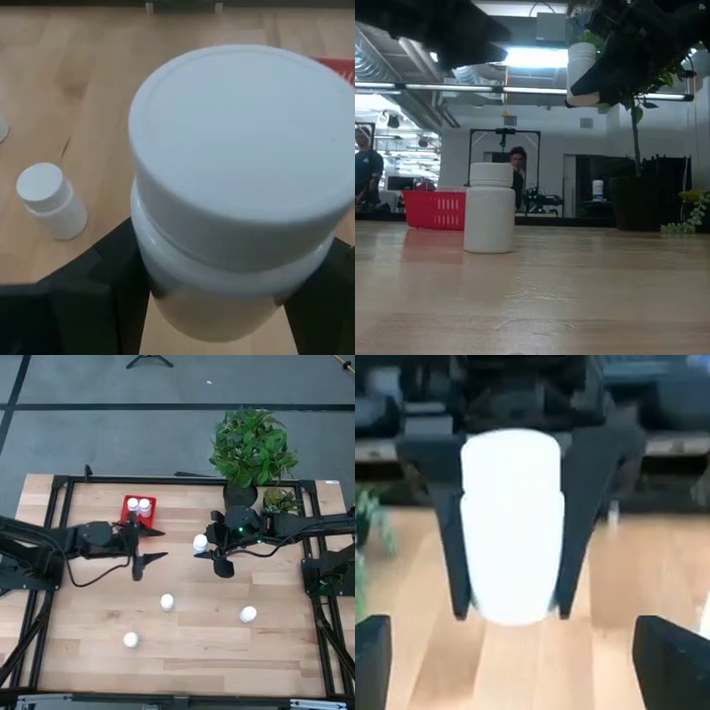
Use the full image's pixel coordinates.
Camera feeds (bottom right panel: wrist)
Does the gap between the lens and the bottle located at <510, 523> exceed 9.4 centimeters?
yes
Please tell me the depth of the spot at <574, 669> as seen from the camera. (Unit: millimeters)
approx. 407 millimeters
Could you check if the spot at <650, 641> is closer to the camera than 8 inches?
yes
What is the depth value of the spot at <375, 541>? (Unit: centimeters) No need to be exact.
approx. 56 centimeters
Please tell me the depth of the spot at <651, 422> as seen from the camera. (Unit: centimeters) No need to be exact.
approx. 22 centimeters
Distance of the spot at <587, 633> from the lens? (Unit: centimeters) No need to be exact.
approx. 44 centimeters
